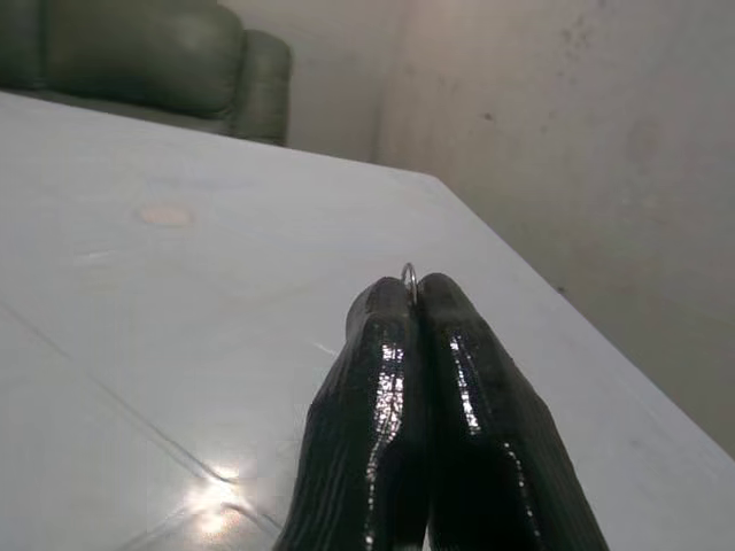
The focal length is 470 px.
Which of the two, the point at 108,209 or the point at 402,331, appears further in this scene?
the point at 108,209

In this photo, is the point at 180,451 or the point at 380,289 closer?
the point at 380,289

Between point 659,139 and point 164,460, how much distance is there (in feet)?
2.028

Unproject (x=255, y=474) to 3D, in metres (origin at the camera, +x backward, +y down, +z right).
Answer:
(-0.190, 0.083, -0.044)

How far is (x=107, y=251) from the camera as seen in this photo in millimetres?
333

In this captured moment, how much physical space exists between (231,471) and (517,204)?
744 mm

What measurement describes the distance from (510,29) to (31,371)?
3.078 feet

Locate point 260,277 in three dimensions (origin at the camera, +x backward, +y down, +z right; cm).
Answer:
(-34.5, 0.4, -7.6)

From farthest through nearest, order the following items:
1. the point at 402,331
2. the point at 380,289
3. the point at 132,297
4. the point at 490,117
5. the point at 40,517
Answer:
the point at 490,117 > the point at 132,297 > the point at 40,517 > the point at 380,289 > the point at 402,331

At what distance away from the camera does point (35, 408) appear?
198 mm

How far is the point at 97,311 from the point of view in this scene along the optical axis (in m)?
0.268

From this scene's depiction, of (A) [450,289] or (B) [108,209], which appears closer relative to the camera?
(A) [450,289]

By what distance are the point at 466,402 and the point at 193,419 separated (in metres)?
0.179

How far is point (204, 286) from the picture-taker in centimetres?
31.7

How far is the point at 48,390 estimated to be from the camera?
0.683 feet

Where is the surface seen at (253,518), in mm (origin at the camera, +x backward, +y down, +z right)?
(-173, 92, -41)

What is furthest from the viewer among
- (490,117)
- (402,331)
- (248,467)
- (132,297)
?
(490,117)

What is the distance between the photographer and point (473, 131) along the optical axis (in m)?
0.969

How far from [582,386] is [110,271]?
0.322 metres

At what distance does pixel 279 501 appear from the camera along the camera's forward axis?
0.182m

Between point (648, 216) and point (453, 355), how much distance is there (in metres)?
0.592

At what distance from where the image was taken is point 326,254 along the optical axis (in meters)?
0.410

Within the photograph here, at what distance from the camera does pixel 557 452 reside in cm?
6.2
